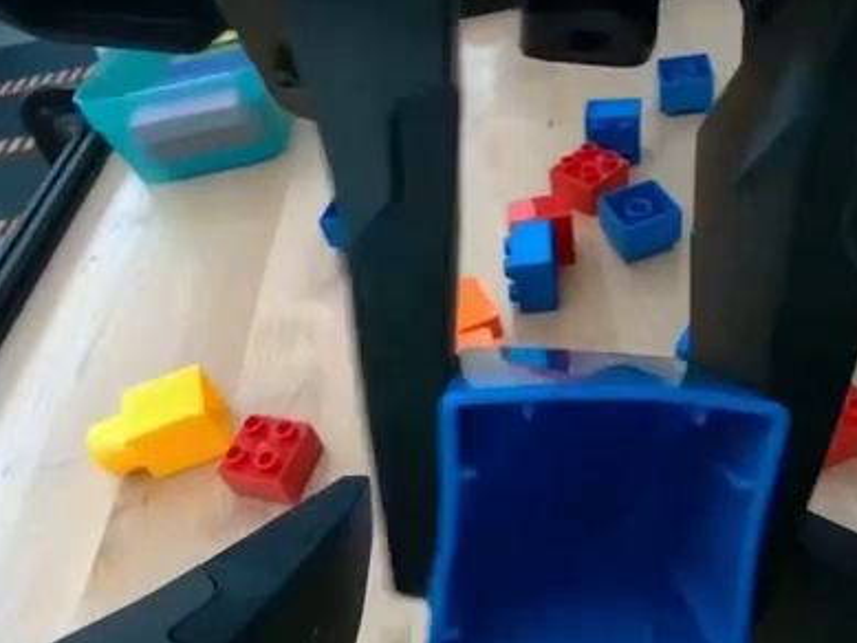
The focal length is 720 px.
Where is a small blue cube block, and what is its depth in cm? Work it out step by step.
Location: (684, 71)
Edges: (684, 56), (687, 111)
Size in pixels = sqrt((687 - 684)^2 + (111 - 56)^2) = 55 px
Real size ≈ 3.3 cm
Depth = focal length * real size / size in pixels = 720 * 3.3 / 55 = 43.2 cm
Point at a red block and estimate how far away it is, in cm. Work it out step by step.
Location: (272, 454)
Edges: (233, 439), (310, 477)
Size in pixels = sqrt((310 - 233)^2 + (477 - 439)^2) = 86 px
Real size ≈ 3.7 cm
Depth = focal length * real size / size in pixels = 720 * 3.7 / 86 = 31.0 cm
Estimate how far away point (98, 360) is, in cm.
39.0
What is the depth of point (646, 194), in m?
0.37
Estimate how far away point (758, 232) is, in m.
0.08
